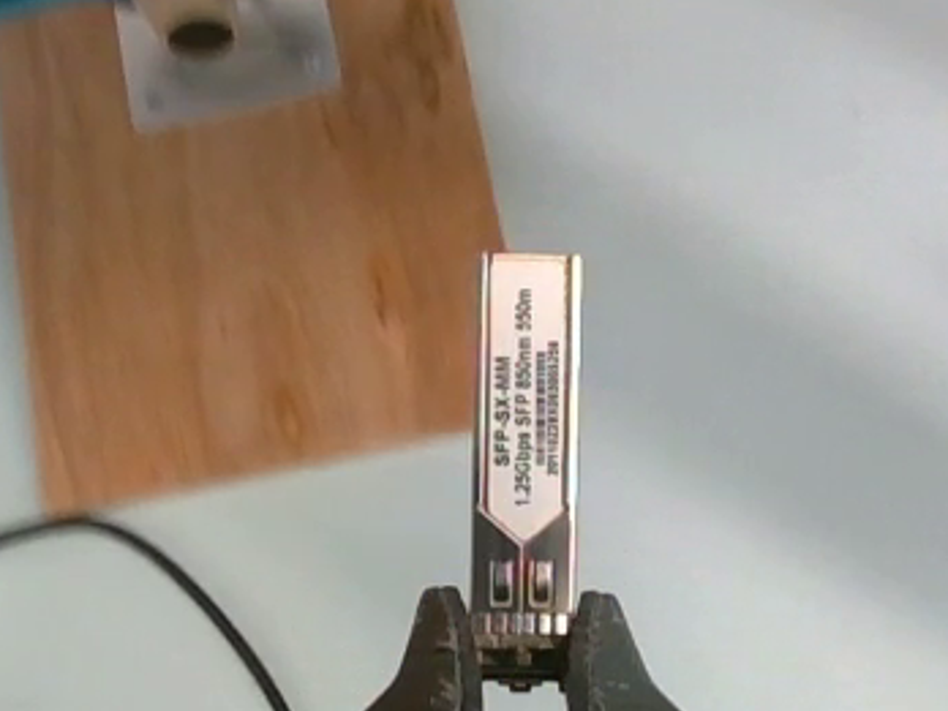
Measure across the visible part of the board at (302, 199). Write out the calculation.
Physical size ≈ 22.0 cm
Opposite edges: (13, 258), (486, 162)
Apparent size = sqrt((486 - 13)^2 + (258 - 162)^2) = 483 px
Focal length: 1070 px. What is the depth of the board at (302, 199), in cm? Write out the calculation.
Distance = focal length * physical size / apparent size = 1070 * 22.0 / 483 = 48.7 cm
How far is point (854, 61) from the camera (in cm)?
49.5
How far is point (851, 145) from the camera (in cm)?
48.8
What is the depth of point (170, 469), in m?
0.464
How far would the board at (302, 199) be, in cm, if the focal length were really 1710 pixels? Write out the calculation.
Distance = focal length * physical size / apparent size = 1710 * 22.0 / 483 = 77.9 cm
